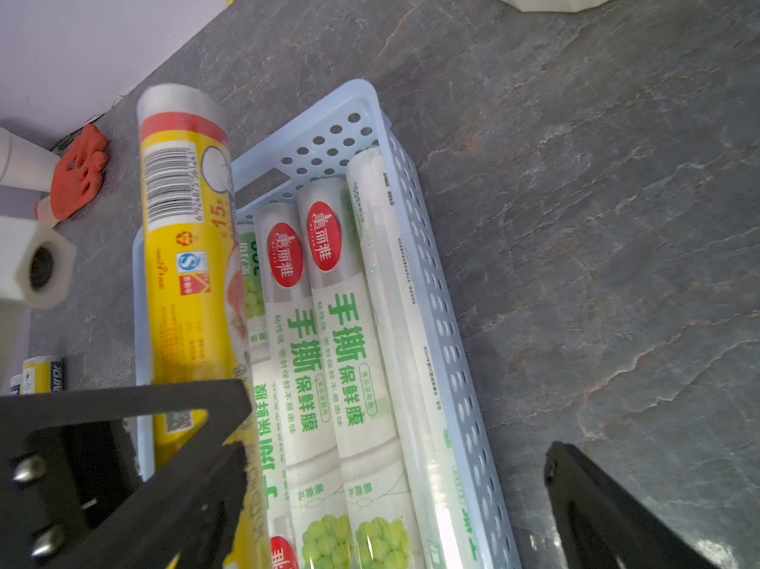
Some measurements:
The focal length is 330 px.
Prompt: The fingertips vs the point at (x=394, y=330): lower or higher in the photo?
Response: Lower.

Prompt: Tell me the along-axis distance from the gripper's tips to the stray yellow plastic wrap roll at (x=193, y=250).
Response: 6.4cm.

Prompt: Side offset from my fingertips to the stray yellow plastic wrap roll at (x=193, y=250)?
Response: Left by 8.4cm.

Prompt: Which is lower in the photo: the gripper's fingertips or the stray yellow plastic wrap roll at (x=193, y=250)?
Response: The gripper's fingertips.

